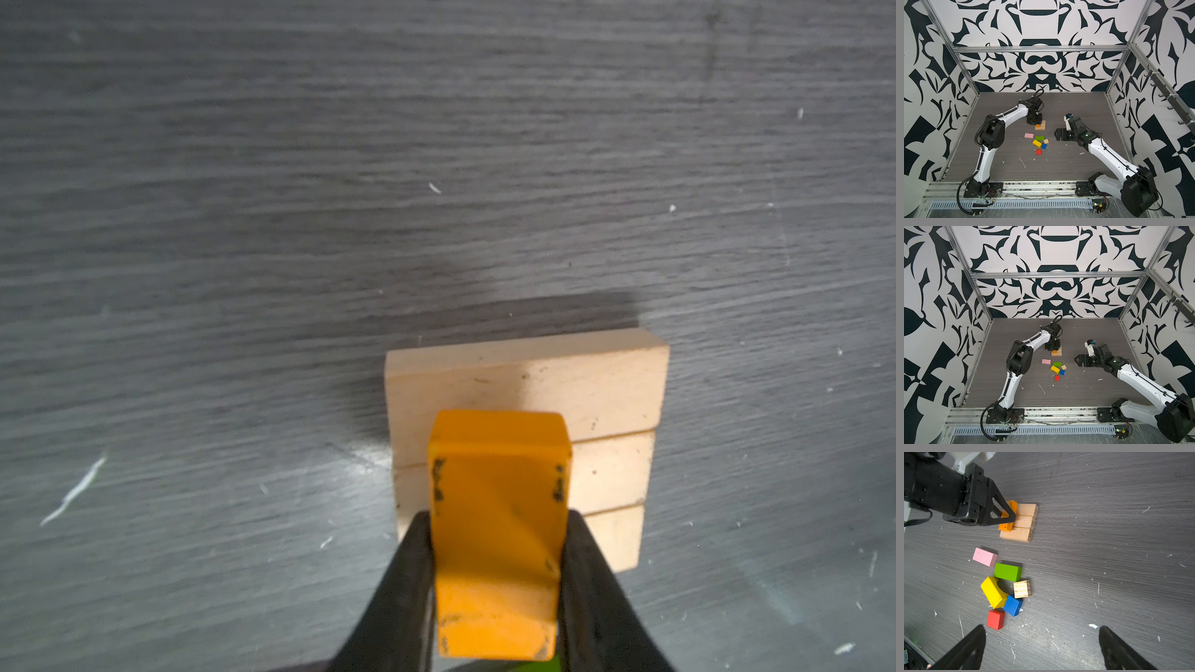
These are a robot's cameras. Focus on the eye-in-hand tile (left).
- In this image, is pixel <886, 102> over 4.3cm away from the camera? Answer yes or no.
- yes
